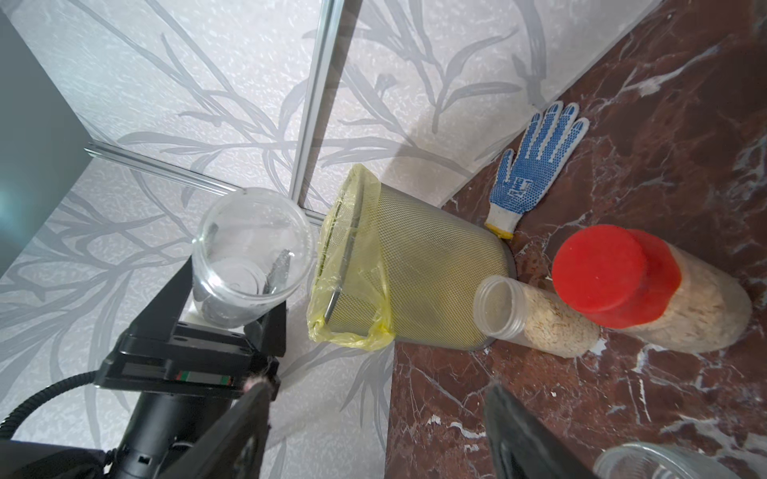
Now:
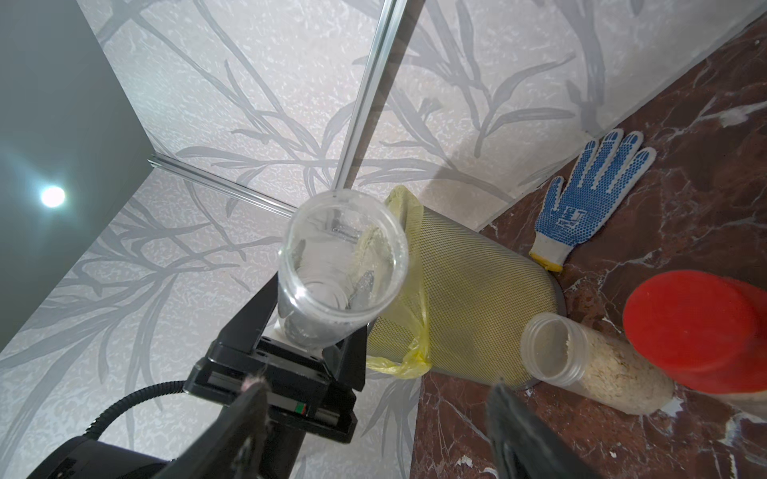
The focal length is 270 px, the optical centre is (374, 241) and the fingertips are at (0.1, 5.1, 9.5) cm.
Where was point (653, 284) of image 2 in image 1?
[575, 239]
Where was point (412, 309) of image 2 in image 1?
[373, 283]
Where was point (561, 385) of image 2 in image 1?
[507, 338]
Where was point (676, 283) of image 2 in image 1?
[592, 236]
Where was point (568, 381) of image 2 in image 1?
[512, 334]
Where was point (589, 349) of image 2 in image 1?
[529, 304]
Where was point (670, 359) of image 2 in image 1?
[585, 302]
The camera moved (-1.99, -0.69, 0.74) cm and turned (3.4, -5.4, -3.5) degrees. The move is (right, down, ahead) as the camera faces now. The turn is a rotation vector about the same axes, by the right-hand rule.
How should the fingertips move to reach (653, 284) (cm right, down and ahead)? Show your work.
Same point in image 1: (575, 239)
Lens distortion: small
With the camera's turn undone = (575, 239) rotated by (-3.4, 5.4, 3.5) degrees = (618, 270)
Shift in x = 618 - 653 = -35 px
Pixels from centre = 618 - 374 = 244 px
Depth = (focal length × move right - pixels from centre × move ahead) / shift = (270 × (-1.99) - 244 × 0.74) / (-35) = (-537.3 - 180.56) / (-35) = -717.86 / (-35) = 20.5 cm
Right of the camera ≈ 21.3 cm
Down from the camera ≈ 3.0 cm
From the fingertips = (right, down, depth) - fingertips = (21.3, 3.0, 20.5) - (0.1, 5.1, 9.5) = (21.2, -2.1, 11.0) cm
If I closed now, would that point be between the fingertips? no
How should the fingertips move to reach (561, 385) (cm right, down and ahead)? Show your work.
Same point in image 1: (507, 338)
Lens distortion: small
With the camera's turn undone = (507, 338) rotated by (-3.4, 5.4, 3.5) degrees = (537, 372)
Shift in x = 537 - 561 = -24 px
Pixels from centre = 537 - 374 = 163 px
Depth = (focal length × move right - pixels from centre × move ahead) / shift = (270 × (-1.99) - 163 × 0.74) / (-24) = (-537.3 - 120.62) / (-24) = -657.92 / (-24) = 27.4 cm
Right of the camera ≈ 19.1 cm
Down from the camera ≈ 13.7 cm
From the fingertips = (right, down, depth) - fingertips = (19.1, 13.7, 27.4) - (0.1, 5.1, 9.5) = (19.0, 8.6, 17.9) cm
If I closed now, would that point be between the fingertips? no
